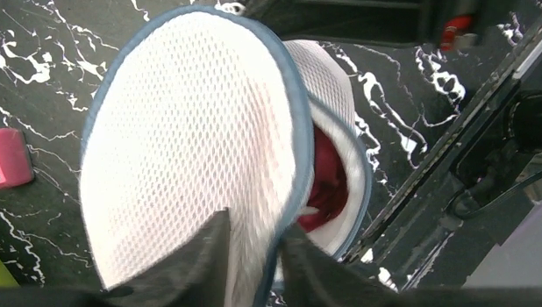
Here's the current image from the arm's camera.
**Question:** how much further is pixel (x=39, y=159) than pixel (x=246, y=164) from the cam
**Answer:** 6.2 inches

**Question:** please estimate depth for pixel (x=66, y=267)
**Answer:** 12.2 inches

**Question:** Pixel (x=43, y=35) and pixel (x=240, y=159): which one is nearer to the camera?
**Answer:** Pixel (x=240, y=159)

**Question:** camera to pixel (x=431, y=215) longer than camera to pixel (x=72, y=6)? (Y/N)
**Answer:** Y

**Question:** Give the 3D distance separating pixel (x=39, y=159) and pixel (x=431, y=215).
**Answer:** 14.9 inches

